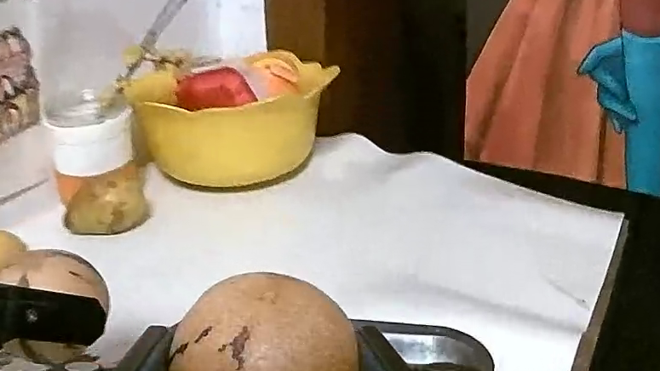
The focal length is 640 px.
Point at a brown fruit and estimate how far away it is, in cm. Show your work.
Position in the image: (262, 352)
Endpoints: (169, 369), (358, 369)
Apparent size = 358 - 169 = 189 px
Physical size: about 3.7 cm
Distance from the camera = focal length * physical size / apparent size = 640 * 3.7 / 189 = 12.5 cm
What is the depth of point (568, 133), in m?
0.792
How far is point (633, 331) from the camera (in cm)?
83.6
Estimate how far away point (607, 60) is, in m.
0.724
